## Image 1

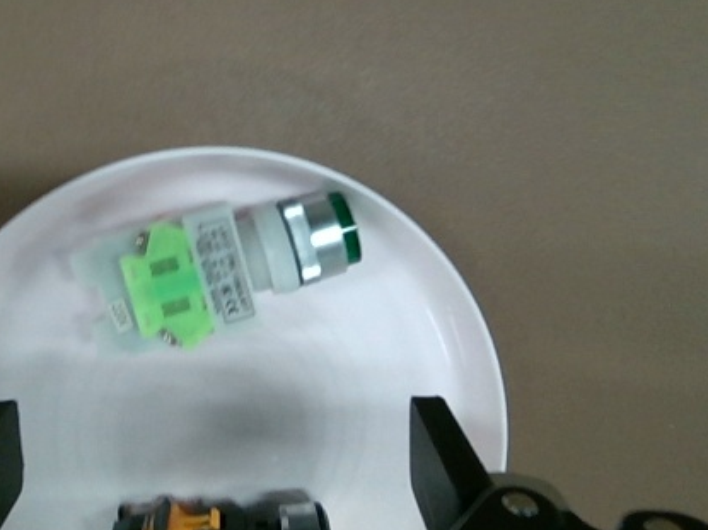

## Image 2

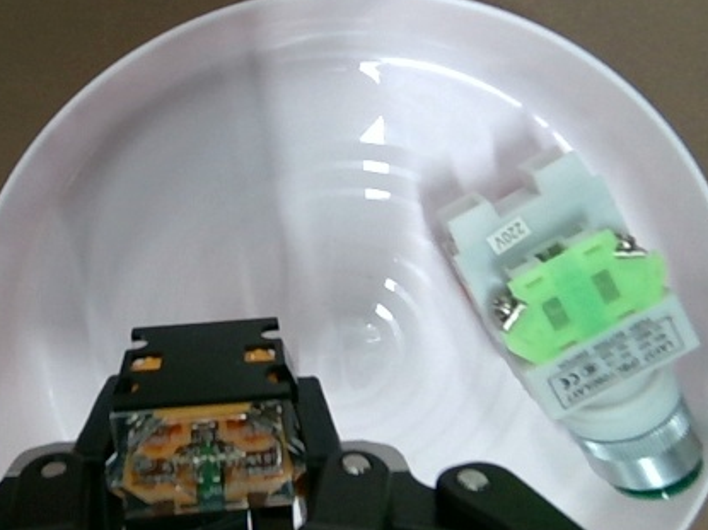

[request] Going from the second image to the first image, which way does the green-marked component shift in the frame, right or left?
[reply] Left
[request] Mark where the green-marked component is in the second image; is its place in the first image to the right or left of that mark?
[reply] Left
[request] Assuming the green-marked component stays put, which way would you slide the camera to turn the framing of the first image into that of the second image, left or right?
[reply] Left
